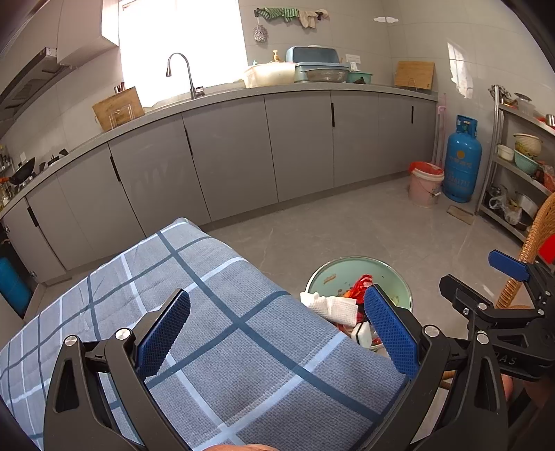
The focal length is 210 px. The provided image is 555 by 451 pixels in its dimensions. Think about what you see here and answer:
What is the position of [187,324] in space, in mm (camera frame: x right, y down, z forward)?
(-123, 136, 252)

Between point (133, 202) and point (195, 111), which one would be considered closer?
point (195, 111)

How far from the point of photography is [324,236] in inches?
44.76

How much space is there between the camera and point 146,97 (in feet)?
3.707

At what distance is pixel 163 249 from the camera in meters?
0.393

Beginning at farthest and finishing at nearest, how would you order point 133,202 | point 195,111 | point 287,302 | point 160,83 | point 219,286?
point 160,83, point 133,202, point 195,111, point 219,286, point 287,302

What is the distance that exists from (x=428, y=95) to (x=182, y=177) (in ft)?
6.580

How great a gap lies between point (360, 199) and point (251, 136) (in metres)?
0.835

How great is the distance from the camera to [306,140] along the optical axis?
3.846 ft

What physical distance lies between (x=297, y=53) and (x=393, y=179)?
4.132ft

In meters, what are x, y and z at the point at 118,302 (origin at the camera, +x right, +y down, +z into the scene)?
(-0.278, 0.134, 0.281)

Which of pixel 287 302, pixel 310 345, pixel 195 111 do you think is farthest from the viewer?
pixel 195 111

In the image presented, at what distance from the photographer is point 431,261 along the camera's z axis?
2.851 feet

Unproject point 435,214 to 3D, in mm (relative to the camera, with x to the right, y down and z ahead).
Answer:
(1068, -78, 1163)

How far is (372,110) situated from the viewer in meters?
1.191

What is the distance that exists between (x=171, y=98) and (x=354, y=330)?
1668mm

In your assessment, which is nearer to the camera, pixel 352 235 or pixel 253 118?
pixel 253 118

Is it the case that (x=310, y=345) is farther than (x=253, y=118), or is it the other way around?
(x=253, y=118)

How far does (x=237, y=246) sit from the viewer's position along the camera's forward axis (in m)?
1.158

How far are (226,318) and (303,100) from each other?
114.1 centimetres

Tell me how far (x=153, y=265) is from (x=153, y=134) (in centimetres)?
82.5

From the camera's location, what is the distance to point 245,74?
1.030 m

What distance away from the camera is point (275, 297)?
0.280 metres
